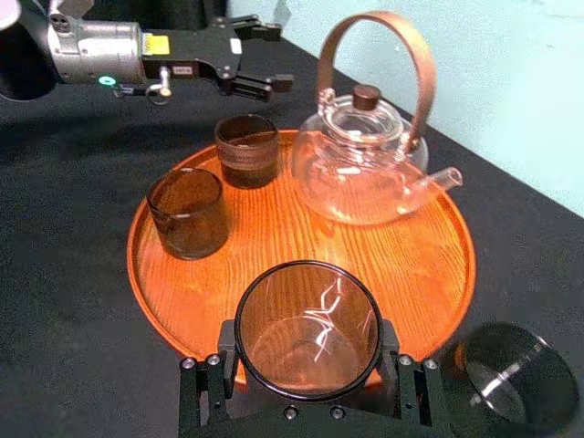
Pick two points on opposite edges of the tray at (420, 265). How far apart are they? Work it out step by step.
Real size ≈ 32.9 cm
Edges: (127, 245), (472, 243)
Size in the image = √((472 − 127)² + (245 − 243)²) = 345 px
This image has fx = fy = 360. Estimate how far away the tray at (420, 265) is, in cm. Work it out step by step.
Depth = focal length × real size / size in the image = 360 × 32.9 / 345 = 34.3 cm
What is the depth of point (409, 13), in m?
0.50
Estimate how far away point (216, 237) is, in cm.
33.8
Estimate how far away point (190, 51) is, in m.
0.36
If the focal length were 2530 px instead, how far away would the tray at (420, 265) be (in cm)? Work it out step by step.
Depth = focal length × real size / size in the image = 2530 × 32.9 / 345 = 241.3 cm
